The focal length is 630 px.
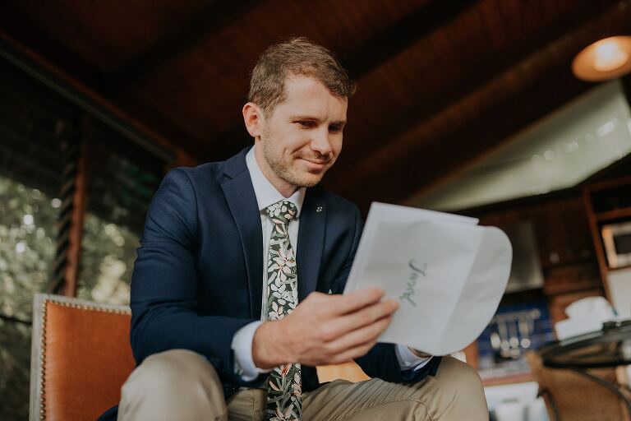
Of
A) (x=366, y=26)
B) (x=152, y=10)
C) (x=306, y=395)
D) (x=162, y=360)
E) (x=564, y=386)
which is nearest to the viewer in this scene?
(x=162, y=360)

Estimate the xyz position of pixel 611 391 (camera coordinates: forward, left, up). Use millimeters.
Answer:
(2635, -1241, -759)

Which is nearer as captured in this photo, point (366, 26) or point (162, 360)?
point (162, 360)

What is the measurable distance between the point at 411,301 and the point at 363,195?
541 centimetres

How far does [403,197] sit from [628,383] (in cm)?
281

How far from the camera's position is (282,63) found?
4.34 ft

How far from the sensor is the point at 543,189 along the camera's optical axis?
6281 millimetres

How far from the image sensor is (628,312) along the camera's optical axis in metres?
4.97

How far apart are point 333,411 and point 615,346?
1.95 m

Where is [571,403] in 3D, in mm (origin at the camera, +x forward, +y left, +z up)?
(2645, -1077, -810)

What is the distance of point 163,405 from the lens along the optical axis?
0.77 m

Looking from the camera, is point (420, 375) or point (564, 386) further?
point (564, 386)

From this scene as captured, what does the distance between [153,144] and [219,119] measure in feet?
1.71

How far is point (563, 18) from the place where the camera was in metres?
5.09

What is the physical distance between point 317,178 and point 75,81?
9.27ft

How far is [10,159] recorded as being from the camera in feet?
10.3

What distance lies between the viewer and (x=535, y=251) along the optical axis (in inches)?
232

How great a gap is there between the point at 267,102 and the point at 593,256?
16.7 feet

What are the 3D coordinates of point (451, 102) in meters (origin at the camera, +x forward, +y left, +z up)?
(5.57, -1.21, 0.96)

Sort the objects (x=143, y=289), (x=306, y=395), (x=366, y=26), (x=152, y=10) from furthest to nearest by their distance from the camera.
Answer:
(x=366, y=26)
(x=152, y=10)
(x=306, y=395)
(x=143, y=289)

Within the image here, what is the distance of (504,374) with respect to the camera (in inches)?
209

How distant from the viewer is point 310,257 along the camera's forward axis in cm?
128

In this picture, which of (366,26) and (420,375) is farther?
(366,26)
